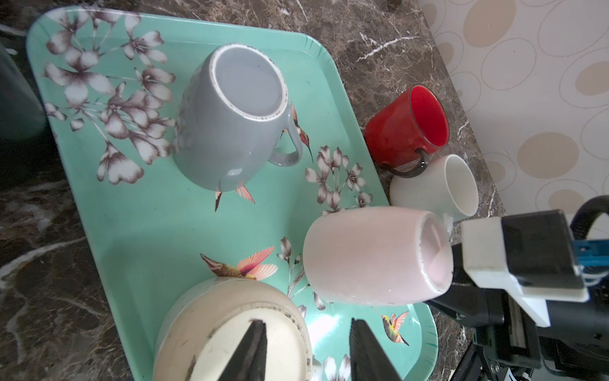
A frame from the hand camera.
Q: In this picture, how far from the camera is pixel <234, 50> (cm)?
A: Its depth is about 15.4 cm.
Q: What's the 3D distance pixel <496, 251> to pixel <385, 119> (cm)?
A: My estimate is 24.0 cm.
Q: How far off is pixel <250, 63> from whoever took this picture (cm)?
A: About 15.9 cm from the camera.
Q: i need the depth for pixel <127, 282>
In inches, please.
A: That's 6.9 in.
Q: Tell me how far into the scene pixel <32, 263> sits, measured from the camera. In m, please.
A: The depth is 0.159 m.
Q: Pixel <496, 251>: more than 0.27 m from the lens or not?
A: no
